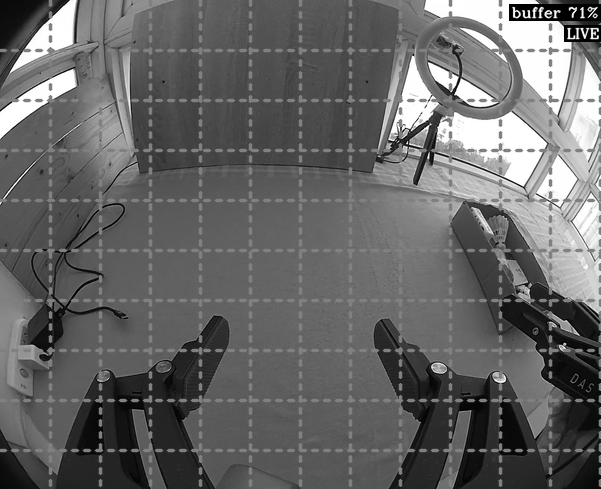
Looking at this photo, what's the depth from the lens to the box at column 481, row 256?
Relative to the camera, the box at column 481, row 256 sits at a depth of 0.318 m.

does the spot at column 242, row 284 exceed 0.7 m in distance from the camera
No.

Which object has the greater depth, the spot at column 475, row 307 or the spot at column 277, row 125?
Between the spot at column 475, row 307 and the spot at column 277, row 125, the more distant from the lens is the spot at column 277, row 125.

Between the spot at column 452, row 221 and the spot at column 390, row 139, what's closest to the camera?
Of the two, the spot at column 452, row 221 and the spot at column 390, row 139, the one nearest the camera is the spot at column 452, row 221.

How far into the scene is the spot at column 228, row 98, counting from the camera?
The camera sees the spot at column 228, row 98 at a depth of 0.360 m.

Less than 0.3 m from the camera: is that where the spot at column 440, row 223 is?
No.

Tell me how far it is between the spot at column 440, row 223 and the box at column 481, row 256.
The estimated distance from the box at column 481, row 256 to the spot at column 440, row 223 is 0.118 m.

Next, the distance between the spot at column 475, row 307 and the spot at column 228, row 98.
Between the spot at column 475, row 307 and the spot at column 228, row 98, the distance is 0.586 m.

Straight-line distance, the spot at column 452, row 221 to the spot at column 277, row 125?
The distance from the spot at column 452, row 221 to the spot at column 277, row 125 is 0.409 m.

